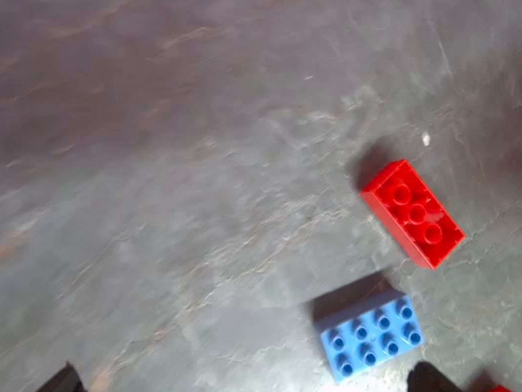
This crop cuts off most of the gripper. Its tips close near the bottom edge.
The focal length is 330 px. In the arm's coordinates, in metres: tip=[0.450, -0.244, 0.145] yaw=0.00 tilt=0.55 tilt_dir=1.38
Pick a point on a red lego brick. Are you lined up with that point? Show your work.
Red lego brick: pixel (398, 196)
Going straight down, the gripper lands at: (224, 287)
Offset right in the image ≈ 0.116 m
Offset up in the image ≈ 0.056 m
Image right, in the arm's axes = (cos(yaw), sin(yaw)) = (cos(0.00), sin(0.00)) = (1.000, 0.000)
Image up, in the arm's axes = (-sin(yaw), cos(yaw)) = (0.000, 1.000)
Move = offset right × image right + offset up × image up = 0.116 × (1.000, 0.000) + 0.056 × (0.000, 1.000) = (0.116, 0.056) m
Target = tip + move = (0.450, -0.244) + (0.116, 0.056) = (0.566, -0.188) m
Length of the move = √(0.116² + 0.056²) = 0.129 m
Lined up (within 0.02 m)? 0.129 ≥ 0.02, so no
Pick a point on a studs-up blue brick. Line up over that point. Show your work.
Studs-up blue brick: pixel (382, 333)
Going straight down, the gripper lands at: (224, 287)
Offset right in the image ≈ 0.101 m
Offset up in the image ≈ -0.027 m
Image right, in the arm's axes = (cos(yaw), sin(yaw)) = (cos(0.00), sin(0.00)) = (1.000, 0.000)
Image up, in the arm's axes = (-sin(yaw), cos(yaw)) = (0.000, 1.000)
Move = offset right × image right + offset up × image up = 0.101 × (1.000, 0.000) + (-0.027) × (0.000, 1.000) = (0.101, -0.027) m
Target = tip + move = (0.450, -0.244) + (0.101, -0.027) = (0.551, -0.271) m
Length of the move = √(0.101² + (-0.027)²) = 0.105 m
Lined up before the move (within 0.02 m)? 0.105 ≥ 0.02, so no
